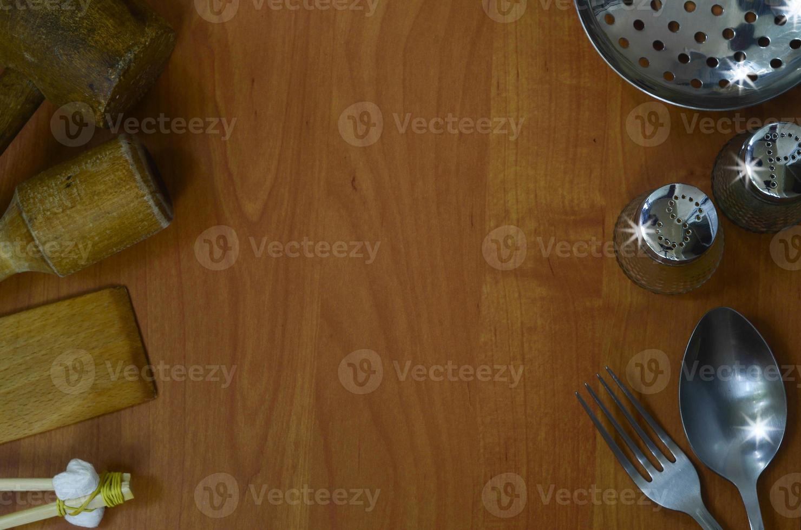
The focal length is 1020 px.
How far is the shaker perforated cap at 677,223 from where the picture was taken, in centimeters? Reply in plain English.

The z-distance from the camera to the shaker perforated cap at 677,223 is 38.0cm.

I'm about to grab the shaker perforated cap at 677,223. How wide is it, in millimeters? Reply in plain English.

To grasp the shaker perforated cap at 677,223, the gripper must open about 29mm.

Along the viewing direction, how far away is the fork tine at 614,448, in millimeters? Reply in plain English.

Measured from the camera, the fork tine at 614,448 is 404mm away.

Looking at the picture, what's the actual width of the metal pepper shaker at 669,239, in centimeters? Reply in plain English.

The width across the metal pepper shaker at 669,239 works out to 4.2cm.

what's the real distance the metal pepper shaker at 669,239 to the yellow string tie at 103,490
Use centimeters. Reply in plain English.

The yellow string tie at 103,490 lies at a distance from the metal pepper shaker at 669,239 of about 23.8cm.

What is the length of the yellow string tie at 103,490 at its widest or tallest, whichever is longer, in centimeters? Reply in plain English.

Measured end to end, the yellow string tie at 103,490 is approximately 2.8cm.

